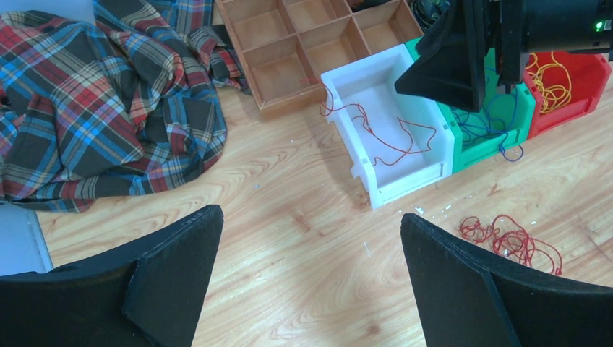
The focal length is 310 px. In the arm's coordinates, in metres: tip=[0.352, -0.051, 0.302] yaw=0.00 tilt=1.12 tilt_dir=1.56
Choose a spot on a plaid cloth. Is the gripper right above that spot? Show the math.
Plaid cloth: at (113, 131)
Spot straight below the gripper: (309, 242)
Offset right in the image ≈ -0.250 m
Offset up in the image ≈ 0.129 m
Image right, in the arm's axes = (cos(yaw), sin(yaw)) = (cos(0.00), sin(0.00)) = (1.000, 0.000)
Image up, in the arm's axes = (-sin(yaw), cos(yaw)) = (0.000, 1.000)
Move = offset right × image right + offset up × image up = -0.250 × (1.000, 0.000) + 0.129 × (0.000, 1.000) = (-0.250, 0.129) m
Target = tip + move = (0.352, -0.051) + (-0.250, 0.129) = (0.102, 0.078) m
Length of the move = √((-0.250)² + 0.129²) = 0.281 m
Lined up (within 0.02 m)? 0.281 ≥ 0.02, so no
